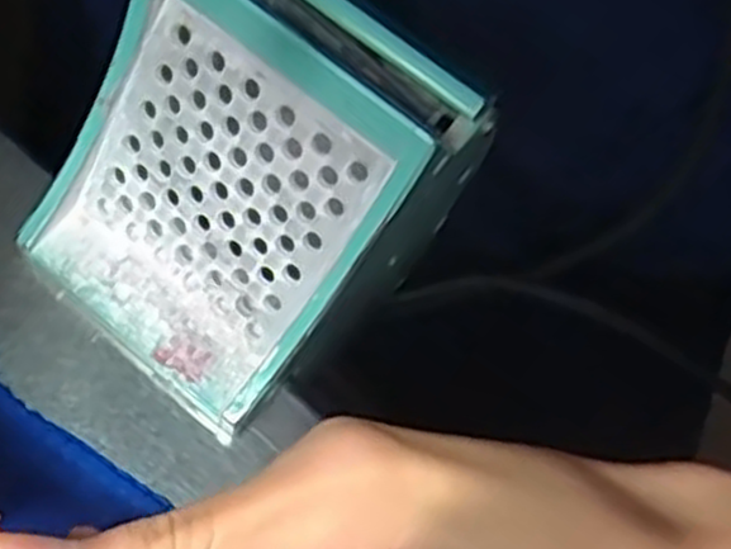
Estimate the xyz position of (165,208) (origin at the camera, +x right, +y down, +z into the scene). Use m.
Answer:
(-0.049, -0.016, 0.232)

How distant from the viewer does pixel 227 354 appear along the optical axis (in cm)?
23.4

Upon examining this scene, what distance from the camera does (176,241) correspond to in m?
0.233

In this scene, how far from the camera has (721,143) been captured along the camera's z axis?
1.036 feet

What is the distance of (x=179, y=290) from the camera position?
0.236 metres

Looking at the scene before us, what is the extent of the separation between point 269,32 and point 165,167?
4.6 cm

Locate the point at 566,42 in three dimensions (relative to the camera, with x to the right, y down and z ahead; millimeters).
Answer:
(57, -67, 302)

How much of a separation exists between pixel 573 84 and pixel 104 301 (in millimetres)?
161

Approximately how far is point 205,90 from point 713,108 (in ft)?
0.540

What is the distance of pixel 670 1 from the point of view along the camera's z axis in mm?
289

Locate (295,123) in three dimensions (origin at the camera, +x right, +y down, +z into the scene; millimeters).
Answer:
(-15, -32, 210)

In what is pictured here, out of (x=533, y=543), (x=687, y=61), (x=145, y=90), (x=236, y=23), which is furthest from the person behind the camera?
(x=687, y=61)

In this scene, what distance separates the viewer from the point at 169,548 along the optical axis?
151mm

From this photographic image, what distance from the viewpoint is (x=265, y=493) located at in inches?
6.29

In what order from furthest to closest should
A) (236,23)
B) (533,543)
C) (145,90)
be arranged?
(145,90)
(236,23)
(533,543)

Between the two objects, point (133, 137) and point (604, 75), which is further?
point (604, 75)

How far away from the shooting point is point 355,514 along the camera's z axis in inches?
6.43

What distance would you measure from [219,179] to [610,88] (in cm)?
14.2

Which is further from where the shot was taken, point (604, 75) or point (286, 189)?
point (604, 75)

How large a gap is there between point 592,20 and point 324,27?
0.106 meters

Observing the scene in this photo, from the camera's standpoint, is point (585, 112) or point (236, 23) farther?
point (585, 112)

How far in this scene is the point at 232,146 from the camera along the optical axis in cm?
21.9
